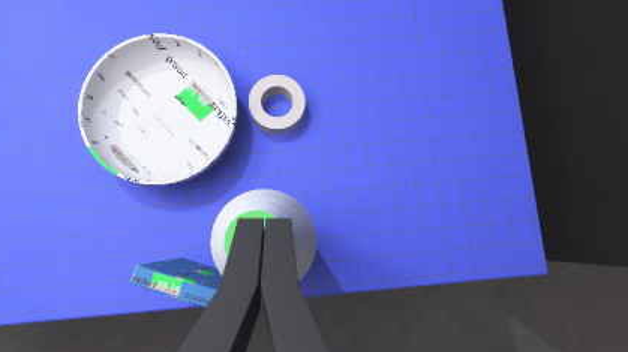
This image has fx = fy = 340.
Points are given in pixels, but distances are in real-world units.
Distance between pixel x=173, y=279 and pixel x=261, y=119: 17.5 cm
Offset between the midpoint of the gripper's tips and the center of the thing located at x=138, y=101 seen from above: 16.2 cm
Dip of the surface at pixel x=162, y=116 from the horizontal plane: 0 degrees
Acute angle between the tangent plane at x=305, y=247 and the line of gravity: 30 degrees
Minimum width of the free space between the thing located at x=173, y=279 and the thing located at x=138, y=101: 6.7 cm
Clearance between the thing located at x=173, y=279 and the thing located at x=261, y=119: 14.6 cm
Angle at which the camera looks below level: 78 degrees
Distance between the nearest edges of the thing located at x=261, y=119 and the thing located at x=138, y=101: 1.3 cm
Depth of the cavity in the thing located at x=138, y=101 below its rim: 3.2 cm
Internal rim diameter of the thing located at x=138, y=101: 13.8 cm
